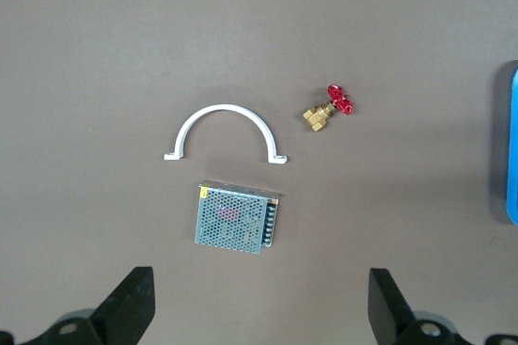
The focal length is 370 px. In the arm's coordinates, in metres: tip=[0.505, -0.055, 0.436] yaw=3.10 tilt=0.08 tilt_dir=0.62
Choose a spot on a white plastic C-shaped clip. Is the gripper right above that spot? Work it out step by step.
White plastic C-shaped clip: at (275, 158)
Spot straight below the gripper: (294, 151)
Gap right in the picture ≈ -0.030 m
Gap up in the picture ≈ -0.007 m
Picture right, in the arm's axes = (cos(yaw), sin(yaw)) = (cos(3.10), sin(3.10)) = (-0.999, 0.042)
Picture up, in the arm's axes = (-sin(yaw), cos(yaw)) = (-0.042, -0.999)
Move = gap right × picture right + gap up × picture up = -0.030 × (-0.999, 0.042) + (-0.007) × (-0.042, -0.999) = (0.030, 0.006) m
Target = tip + move = (0.505, -0.055) + (0.030, 0.006) = (0.535, -0.049) m
Length of the move = √(0.030² + 0.006²) = 0.031 m
Lined up (within 0.02 m)? 0.031 ≥ 0.02, so no
